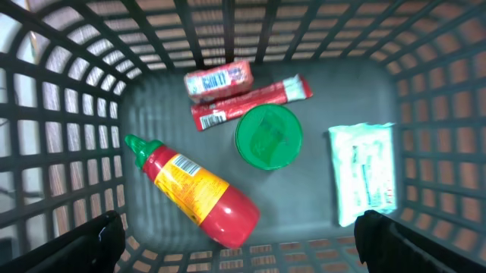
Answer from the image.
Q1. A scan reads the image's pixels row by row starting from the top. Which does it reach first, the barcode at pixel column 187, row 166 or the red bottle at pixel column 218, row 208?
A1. the barcode

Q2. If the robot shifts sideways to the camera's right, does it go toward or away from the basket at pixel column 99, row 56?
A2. away from

